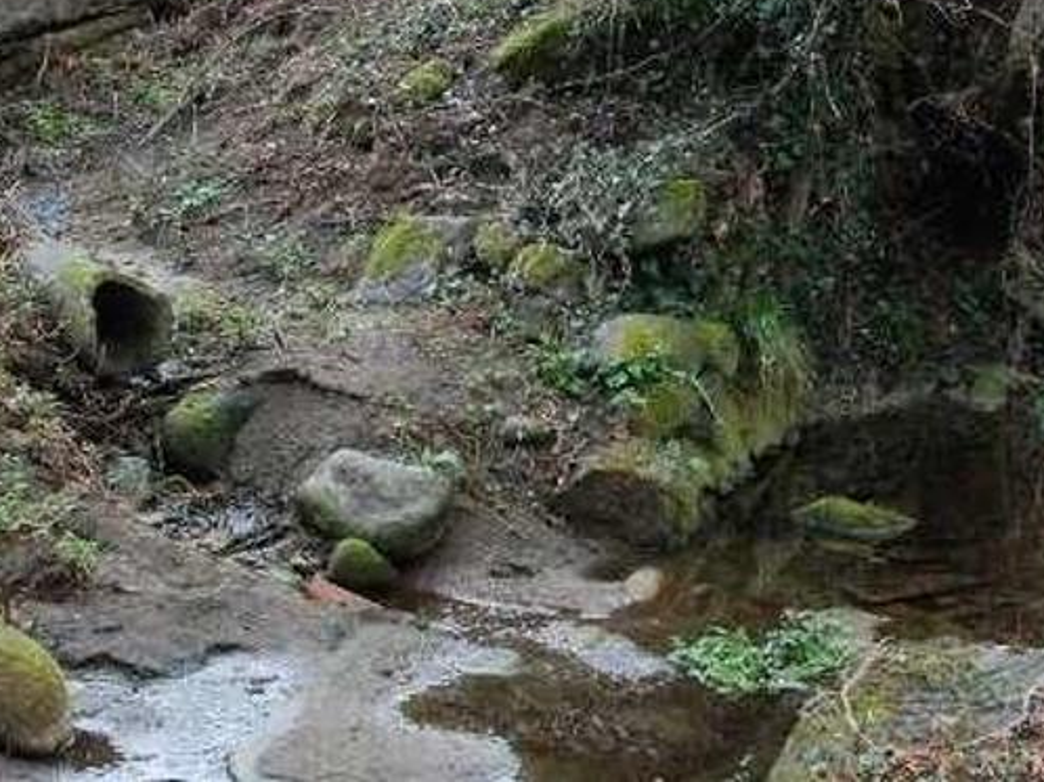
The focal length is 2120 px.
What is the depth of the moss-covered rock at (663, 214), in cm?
764.8
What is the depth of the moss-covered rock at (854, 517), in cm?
656.6
